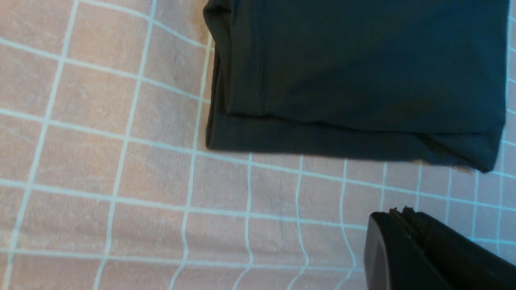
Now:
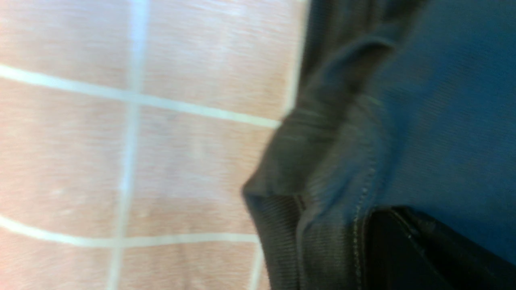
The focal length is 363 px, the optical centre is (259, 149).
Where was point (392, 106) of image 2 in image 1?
out of view
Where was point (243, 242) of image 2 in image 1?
[194, 44]
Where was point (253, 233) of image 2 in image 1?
[198, 41]
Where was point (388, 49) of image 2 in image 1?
out of view
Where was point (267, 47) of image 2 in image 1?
out of view
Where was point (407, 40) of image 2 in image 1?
out of view
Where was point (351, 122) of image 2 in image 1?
out of view
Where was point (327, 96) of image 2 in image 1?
out of view
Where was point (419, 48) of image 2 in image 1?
out of view
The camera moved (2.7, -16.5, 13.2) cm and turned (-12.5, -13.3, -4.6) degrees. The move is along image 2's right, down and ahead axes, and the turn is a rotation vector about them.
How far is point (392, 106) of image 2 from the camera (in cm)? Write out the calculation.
Same point in image 1: out of view, so can't triangulate
Depth ≈ 11.1 cm
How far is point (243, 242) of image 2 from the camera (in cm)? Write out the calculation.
Same point in image 1: (194, 44)
Lens distortion: small
With the camera's turn undone = (194, 44) rotated by (12.5, 13.3, 4.6) degrees = (290, -49)
Parallax in y = -49 − 242 = -291 px
Pixels from centre = -49 − 149 = -198 px
Depth = (focal length × move down − pixels from centre × move ahead) / parallax = (363 × (-16.5) − (-198) × 13.2) / (-291) = (-5989.5 − (-2613.6)) / (-291) = -3375.9 / (-291) = 11.6 cm
